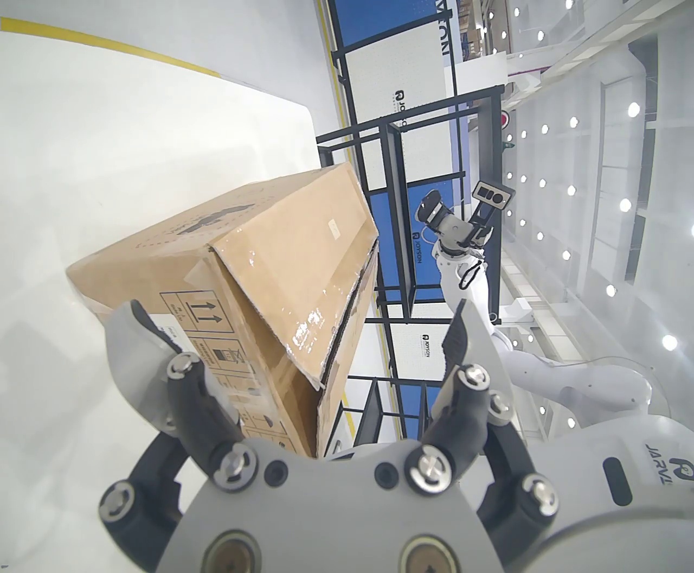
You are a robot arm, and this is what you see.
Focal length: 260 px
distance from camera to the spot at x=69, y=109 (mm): 196
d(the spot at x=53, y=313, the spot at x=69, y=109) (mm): 171
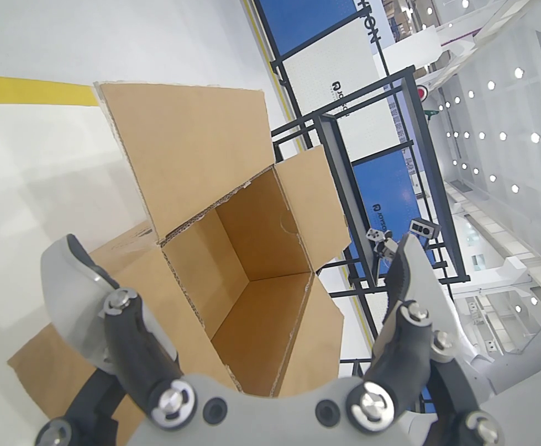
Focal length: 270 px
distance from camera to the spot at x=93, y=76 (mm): 1094
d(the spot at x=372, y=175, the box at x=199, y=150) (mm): 2991
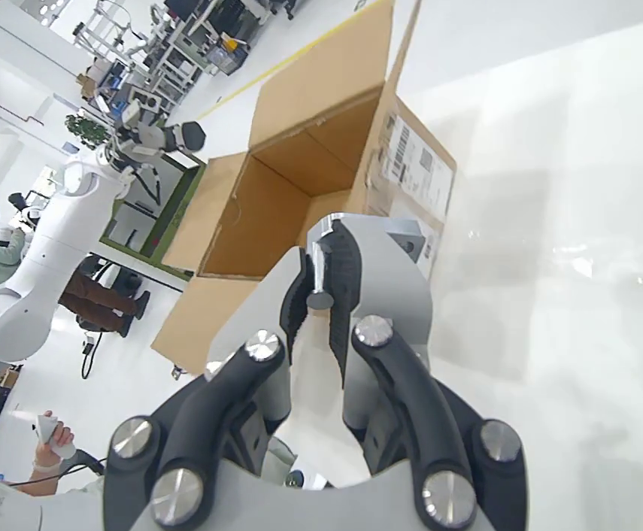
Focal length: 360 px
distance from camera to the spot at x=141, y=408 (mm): 2222
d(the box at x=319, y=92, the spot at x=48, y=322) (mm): 607
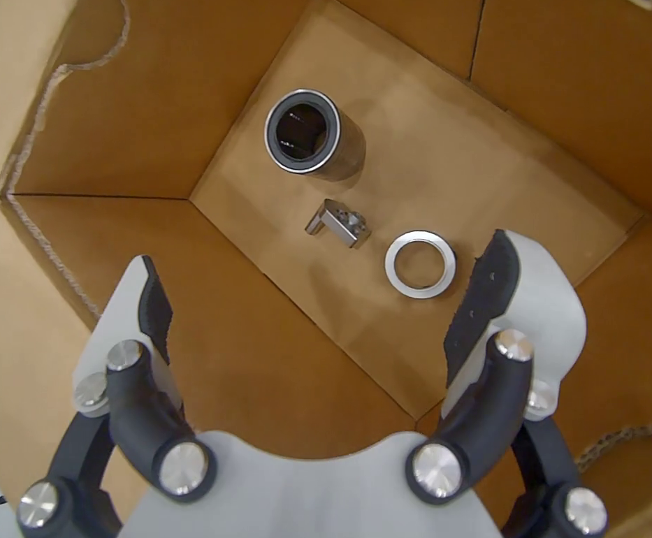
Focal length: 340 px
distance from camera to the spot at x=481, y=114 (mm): 224
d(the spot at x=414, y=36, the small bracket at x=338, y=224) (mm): 143
